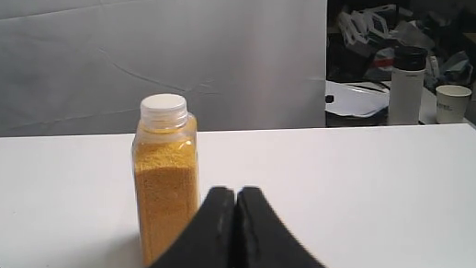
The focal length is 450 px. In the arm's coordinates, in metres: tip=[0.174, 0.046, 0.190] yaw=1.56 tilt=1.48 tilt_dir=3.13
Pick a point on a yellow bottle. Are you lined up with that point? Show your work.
Yellow bottle: at (164, 177)
Going straight down, the gripper lands: below the picture
Offset right in the picture ≈ -0.053 m
Offset up in the picture ≈ 0.222 m
Picture right, in the arm's axes = (cos(yaw), sin(yaw)) = (cos(1.56), sin(1.56)) = (0.011, 1.000)
Picture up, in the arm's axes = (-sin(yaw), cos(yaw)) = (-1.000, 0.011)
Move = offset right × picture right + offset up × picture up = -0.053 × (0.011, 1.000) + 0.222 × (-1.000, 0.011) = (-0.223, -0.051) m
Target = tip + move = (0.174, 0.046) + (-0.223, -0.051) = (-0.049, -0.005) m
Length of the move = √((-0.223)² + (-0.051)²) = 0.229 m
Lined up (within 0.02 m)? 0.229 ≥ 0.02, so no
